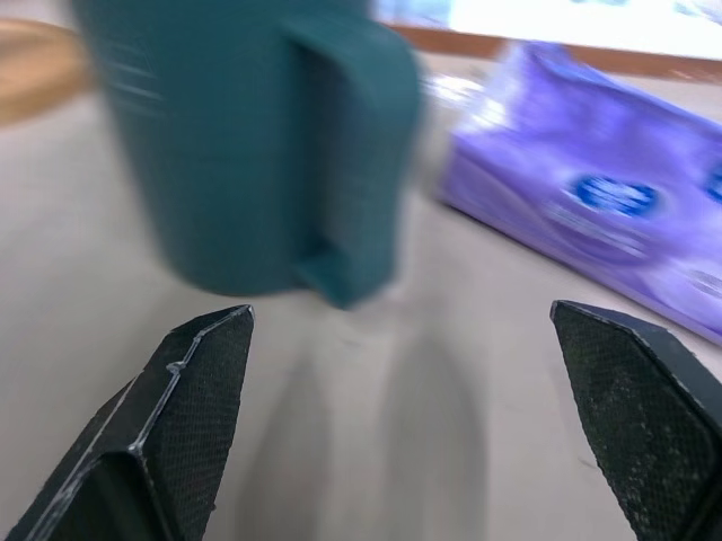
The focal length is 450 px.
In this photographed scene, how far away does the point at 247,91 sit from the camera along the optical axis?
10.0cm

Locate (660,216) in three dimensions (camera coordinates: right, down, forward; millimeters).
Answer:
(95, -17, 137)

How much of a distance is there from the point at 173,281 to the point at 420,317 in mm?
85

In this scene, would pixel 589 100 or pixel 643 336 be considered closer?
pixel 643 336

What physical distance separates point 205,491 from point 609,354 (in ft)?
0.24

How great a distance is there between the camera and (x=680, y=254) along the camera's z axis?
0.14 metres

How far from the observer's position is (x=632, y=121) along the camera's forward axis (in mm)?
162

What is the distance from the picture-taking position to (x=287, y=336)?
0.14 metres

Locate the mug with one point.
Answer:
(244, 135)

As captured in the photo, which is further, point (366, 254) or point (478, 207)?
point (478, 207)

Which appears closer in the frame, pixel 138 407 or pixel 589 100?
pixel 138 407

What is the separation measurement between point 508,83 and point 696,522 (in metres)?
0.16

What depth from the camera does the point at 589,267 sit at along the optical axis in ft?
0.51

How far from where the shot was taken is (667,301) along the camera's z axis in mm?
143

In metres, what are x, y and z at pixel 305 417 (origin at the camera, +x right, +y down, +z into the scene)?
(-0.013, 0.040, 0.120)

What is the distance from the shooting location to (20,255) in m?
0.16

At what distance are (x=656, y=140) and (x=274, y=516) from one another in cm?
17.0

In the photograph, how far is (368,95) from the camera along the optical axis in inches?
3.70
